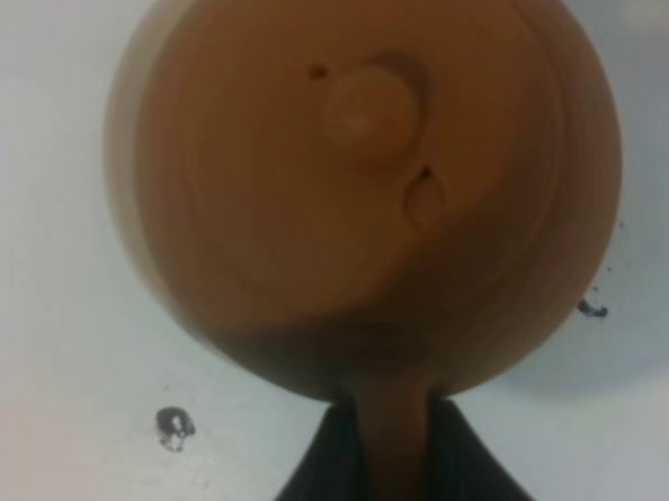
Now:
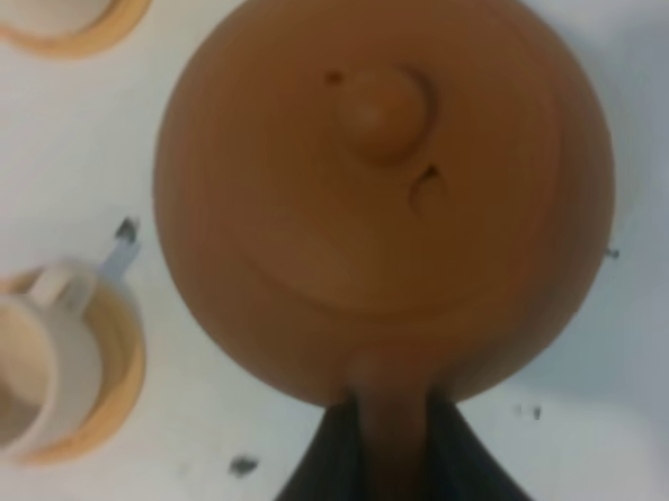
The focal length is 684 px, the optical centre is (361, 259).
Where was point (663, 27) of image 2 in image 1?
out of view
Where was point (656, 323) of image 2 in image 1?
[666, 410]
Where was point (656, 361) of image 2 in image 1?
[668, 465]
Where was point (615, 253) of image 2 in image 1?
[600, 313]
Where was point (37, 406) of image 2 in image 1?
out of view
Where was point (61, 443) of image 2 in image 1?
out of view
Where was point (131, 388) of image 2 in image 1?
out of view
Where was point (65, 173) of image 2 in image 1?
out of view
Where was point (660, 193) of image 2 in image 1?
[665, 210]
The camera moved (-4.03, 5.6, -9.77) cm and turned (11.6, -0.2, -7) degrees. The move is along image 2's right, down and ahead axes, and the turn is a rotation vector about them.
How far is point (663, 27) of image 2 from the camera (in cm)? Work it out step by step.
Same point in image 1: out of view, so can't triangulate
Depth by eye ≈ 27.0 cm
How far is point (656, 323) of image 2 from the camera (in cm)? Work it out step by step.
Same point in image 1: (666, 410)
Lens distortion: small
Corrected for the turn = (666, 410) rotated by (-11.6, 0.2, 7) degrees = (661, 605)
Disparity in y = 605 − 323 = 282 px
Pixels from centre = 605 − 259 = 346 px
Depth = (focal length × move down − pixels from centre × move ahead) / disparity = (684 × 5.6 − 346 × (-9.77)) / 282 = (3830.4 − (-3380.42)) / 282 = 7210.82 / 282 = 25.6 cm
